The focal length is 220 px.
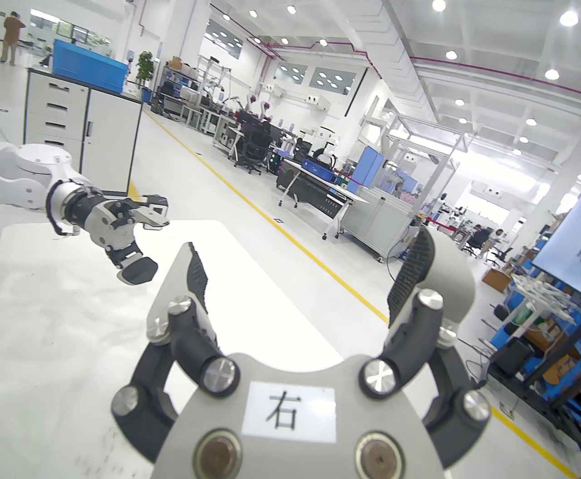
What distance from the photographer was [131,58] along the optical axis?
469.7 cm

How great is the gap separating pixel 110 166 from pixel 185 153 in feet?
8.882

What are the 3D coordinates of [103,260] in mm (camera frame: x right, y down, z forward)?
(-480, 77, 506)

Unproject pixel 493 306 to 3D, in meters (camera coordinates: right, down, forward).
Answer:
(3.383, 1.311, 3.526)

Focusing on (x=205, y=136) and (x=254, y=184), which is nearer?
(x=254, y=184)

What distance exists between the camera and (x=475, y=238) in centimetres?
563.0

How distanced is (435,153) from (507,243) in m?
4.547

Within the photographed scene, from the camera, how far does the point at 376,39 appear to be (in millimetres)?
3706

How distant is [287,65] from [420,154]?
5.495 metres

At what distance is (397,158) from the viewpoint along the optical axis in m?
3.387

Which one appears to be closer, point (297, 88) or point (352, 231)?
point (352, 231)

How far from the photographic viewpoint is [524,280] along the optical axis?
2.286 metres

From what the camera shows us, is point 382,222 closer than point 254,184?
Yes

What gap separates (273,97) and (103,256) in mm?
7584

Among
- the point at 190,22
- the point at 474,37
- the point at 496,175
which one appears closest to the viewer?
the point at 474,37

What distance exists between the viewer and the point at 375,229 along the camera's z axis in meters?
3.285

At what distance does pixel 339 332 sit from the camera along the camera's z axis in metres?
1.650

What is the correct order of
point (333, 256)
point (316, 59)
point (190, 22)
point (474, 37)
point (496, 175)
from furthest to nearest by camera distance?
point (316, 59)
point (496, 175)
point (190, 22)
point (474, 37)
point (333, 256)

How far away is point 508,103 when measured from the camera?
168.71 inches

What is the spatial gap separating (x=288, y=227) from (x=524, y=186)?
20.783 feet

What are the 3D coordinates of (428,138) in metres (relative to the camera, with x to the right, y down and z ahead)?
(2.088, -1.446, 3.336)

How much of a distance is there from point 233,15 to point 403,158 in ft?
19.658

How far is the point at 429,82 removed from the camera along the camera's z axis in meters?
5.043
